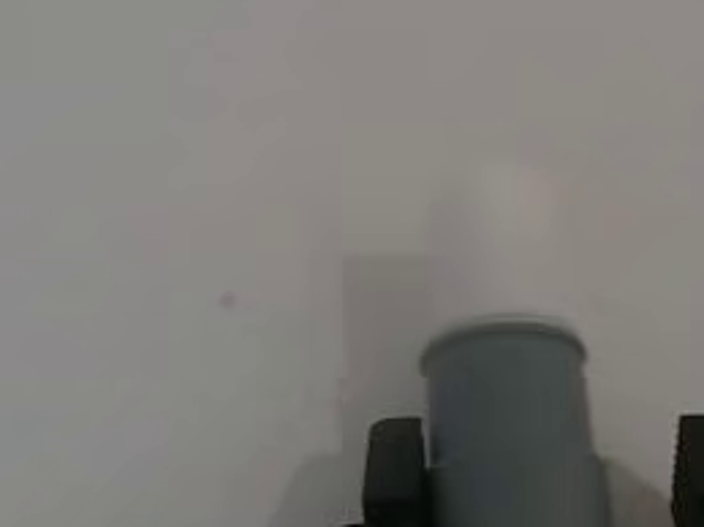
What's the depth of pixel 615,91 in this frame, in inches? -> 8.8 inches.
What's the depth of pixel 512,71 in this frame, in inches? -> 9.0 inches.
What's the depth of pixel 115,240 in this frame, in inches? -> 8.3 inches.
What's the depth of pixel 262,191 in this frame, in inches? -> 8.5 inches.
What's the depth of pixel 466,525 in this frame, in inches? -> 5.6 inches.
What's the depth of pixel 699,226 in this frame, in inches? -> 7.9 inches.
